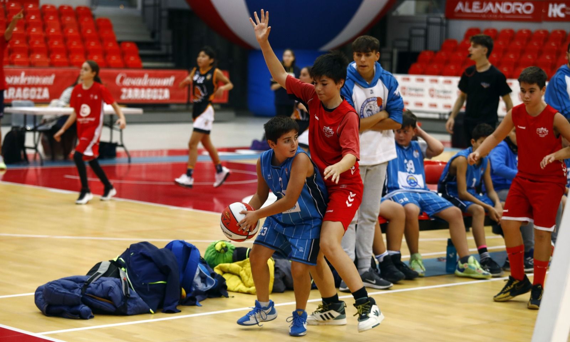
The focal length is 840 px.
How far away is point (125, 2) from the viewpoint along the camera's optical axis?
85.4ft

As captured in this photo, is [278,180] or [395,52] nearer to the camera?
[278,180]

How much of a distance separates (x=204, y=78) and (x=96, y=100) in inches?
76.5

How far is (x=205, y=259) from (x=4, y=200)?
15.2ft

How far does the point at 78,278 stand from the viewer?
19.0ft

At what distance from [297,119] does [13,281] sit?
279 inches

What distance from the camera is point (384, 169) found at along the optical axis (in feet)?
21.5

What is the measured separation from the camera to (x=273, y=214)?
5234mm

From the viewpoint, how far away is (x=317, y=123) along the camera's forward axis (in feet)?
17.6

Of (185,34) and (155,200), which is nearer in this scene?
(155,200)

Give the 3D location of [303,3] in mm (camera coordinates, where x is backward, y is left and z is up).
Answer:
(-23188, -506, 4627)

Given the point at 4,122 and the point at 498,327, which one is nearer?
the point at 498,327

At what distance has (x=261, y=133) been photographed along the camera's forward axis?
20469mm

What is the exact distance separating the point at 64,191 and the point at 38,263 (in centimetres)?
430

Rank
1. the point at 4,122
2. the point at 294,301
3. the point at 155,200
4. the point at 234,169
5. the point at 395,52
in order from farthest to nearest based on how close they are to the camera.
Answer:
the point at 395,52
the point at 4,122
the point at 234,169
the point at 155,200
the point at 294,301

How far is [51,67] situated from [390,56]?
35.4ft

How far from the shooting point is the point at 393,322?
564 cm

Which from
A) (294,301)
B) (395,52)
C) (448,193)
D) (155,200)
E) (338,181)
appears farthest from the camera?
(395,52)

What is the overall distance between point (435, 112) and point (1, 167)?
12.4 metres

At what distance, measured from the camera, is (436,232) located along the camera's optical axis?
955 cm

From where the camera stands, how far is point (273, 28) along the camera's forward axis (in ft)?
77.3

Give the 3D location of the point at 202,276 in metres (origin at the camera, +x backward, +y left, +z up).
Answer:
(-6.23, 0.61, -0.78)

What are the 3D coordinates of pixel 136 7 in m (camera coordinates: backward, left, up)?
(-26.20, 4.62, 5.08)
